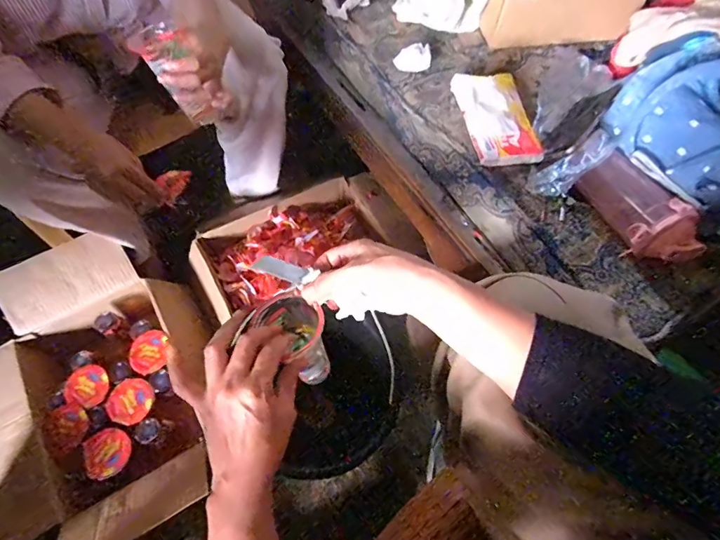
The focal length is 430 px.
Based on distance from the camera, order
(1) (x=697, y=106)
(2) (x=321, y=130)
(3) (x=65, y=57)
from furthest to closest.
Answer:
(2) (x=321, y=130) > (3) (x=65, y=57) > (1) (x=697, y=106)

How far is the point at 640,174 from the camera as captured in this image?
0.59 metres

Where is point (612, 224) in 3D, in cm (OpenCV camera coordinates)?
(35.1, -6.4, 60.0)

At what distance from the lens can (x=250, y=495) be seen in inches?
13.47

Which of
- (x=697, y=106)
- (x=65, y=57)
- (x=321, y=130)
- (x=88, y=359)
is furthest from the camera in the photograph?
(x=321, y=130)

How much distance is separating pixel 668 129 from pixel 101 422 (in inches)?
37.74

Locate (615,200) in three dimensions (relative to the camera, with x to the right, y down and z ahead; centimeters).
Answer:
(35.1, -9.5, 59.3)

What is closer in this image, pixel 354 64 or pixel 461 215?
pixel 461 215

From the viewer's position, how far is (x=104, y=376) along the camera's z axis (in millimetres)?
744

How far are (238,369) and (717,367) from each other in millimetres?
560

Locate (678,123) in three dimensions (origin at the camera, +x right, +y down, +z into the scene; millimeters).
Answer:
(427, -197, 578)

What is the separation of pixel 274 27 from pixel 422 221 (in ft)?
1.59

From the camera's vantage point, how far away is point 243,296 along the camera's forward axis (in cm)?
82.5

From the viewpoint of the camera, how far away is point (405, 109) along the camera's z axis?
72.2 cm

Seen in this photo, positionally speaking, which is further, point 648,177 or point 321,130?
point 321,130

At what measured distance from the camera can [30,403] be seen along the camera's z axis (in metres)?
0.72

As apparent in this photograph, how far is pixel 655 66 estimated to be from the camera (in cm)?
61.1

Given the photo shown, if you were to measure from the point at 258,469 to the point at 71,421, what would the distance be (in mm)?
535

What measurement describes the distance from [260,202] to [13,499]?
662 millimetres

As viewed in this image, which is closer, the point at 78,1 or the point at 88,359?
the point at 78,1

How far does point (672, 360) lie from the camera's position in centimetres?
52.9

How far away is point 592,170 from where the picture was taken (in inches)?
23.91

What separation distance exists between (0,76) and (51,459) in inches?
22.73
